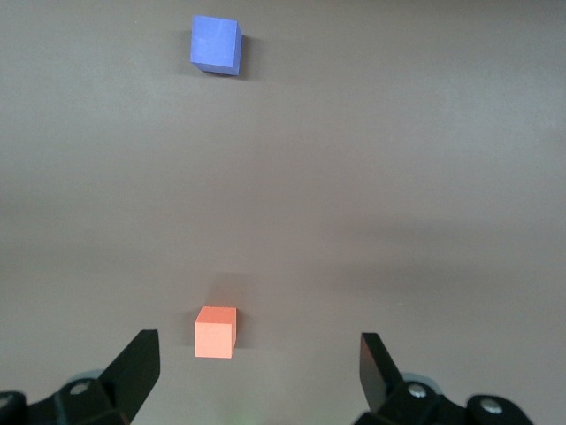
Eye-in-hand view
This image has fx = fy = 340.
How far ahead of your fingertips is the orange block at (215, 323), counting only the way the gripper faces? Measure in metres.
0.379 m

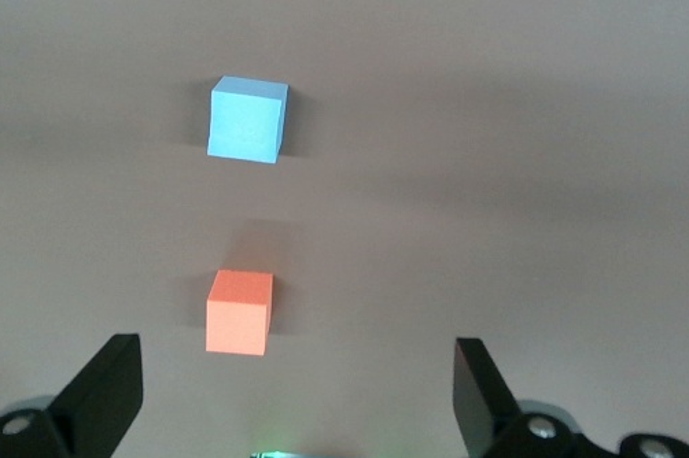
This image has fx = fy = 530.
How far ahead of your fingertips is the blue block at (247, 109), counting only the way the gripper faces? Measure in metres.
0.305 m

